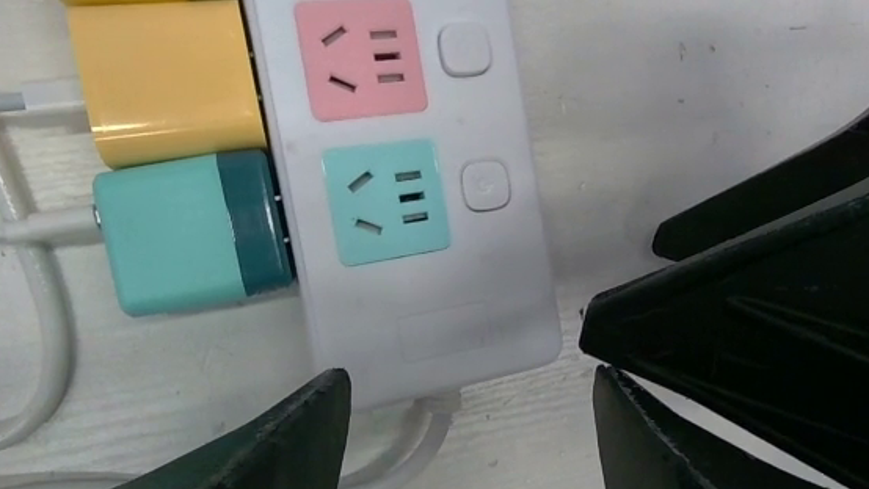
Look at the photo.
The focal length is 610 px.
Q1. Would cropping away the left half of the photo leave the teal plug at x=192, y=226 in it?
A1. no

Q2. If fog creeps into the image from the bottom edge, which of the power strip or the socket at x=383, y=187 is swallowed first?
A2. the socket

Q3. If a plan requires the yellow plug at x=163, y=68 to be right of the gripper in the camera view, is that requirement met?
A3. no

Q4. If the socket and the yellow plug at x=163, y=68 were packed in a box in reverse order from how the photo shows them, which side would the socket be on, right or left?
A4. left

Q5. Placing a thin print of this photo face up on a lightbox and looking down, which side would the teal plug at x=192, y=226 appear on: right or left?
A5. left

